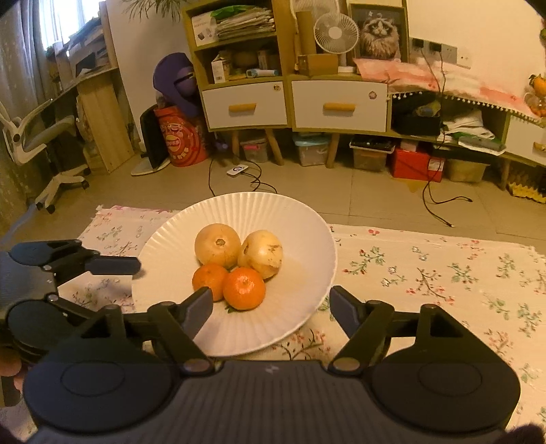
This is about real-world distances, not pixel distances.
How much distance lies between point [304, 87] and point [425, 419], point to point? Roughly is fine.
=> around 39 in
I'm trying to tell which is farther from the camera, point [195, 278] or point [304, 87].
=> point [304, 87]
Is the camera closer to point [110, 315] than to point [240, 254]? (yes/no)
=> yes
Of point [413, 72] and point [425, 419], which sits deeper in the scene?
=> point [413, 72]
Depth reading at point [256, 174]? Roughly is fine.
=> around 43 in
